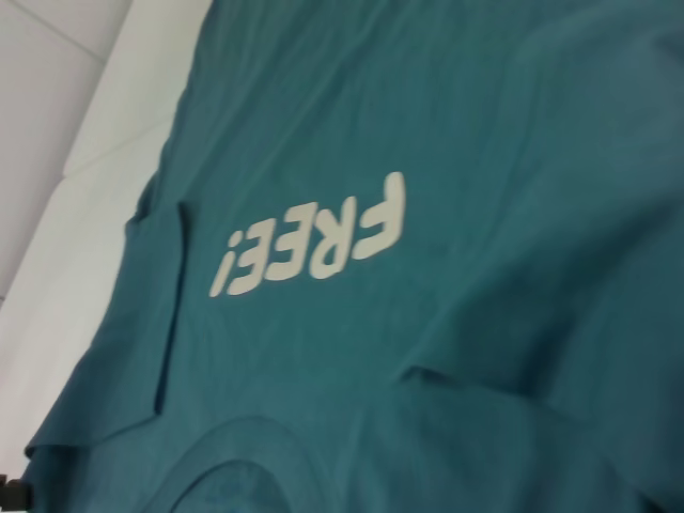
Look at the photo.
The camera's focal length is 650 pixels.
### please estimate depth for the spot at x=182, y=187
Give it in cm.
57.0 cm

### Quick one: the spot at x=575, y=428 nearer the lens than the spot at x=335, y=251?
yes

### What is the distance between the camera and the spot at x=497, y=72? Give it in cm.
33.5 cm

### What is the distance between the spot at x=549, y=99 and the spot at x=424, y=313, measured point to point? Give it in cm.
11.2 cm

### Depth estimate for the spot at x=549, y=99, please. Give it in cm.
29.5 cm

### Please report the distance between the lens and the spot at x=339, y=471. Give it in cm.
29.6 cm

